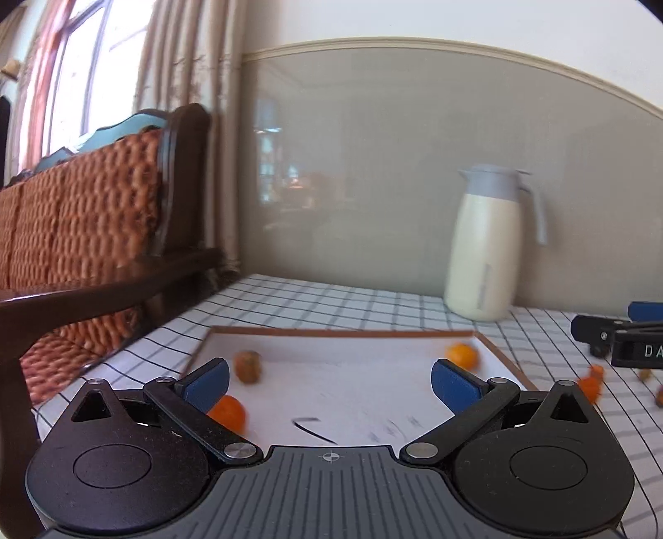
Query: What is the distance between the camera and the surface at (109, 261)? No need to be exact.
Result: 22 inches
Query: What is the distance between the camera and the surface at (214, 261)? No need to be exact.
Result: 27 inches
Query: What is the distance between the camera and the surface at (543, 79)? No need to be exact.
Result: 18 inches
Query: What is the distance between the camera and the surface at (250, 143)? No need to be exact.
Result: 27 inches
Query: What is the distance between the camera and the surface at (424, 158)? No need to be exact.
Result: 23 inches
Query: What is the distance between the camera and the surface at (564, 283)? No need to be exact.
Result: 22 inches
